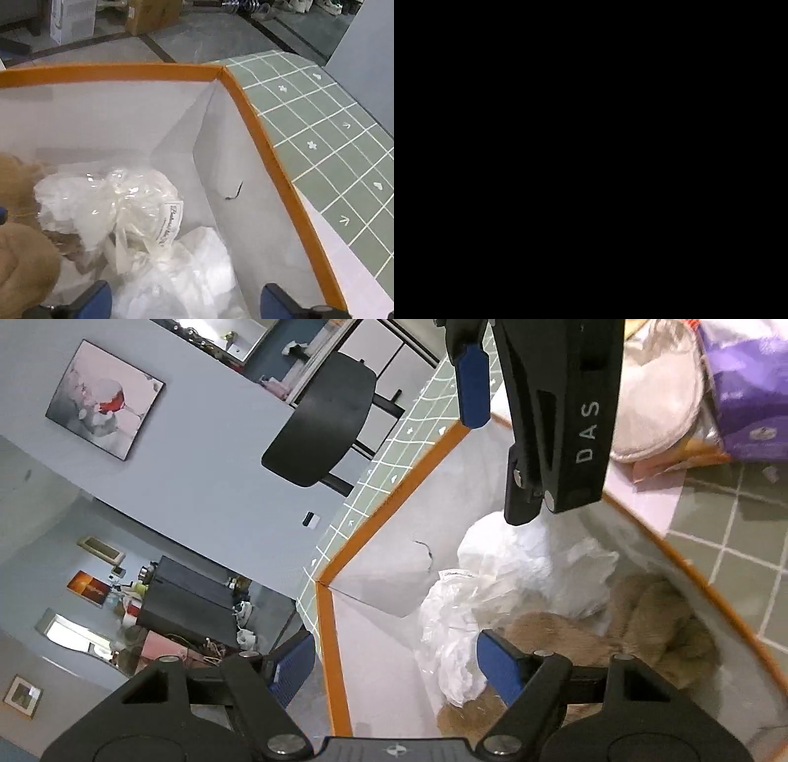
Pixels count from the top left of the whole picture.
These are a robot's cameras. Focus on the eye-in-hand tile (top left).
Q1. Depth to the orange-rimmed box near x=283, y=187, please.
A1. 0.238 m or so.

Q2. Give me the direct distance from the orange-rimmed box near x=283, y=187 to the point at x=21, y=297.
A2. About 0.179 m apart.

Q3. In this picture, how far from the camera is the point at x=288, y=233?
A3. 0.231 m.

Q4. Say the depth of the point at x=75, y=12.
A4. That's 1.561 m.

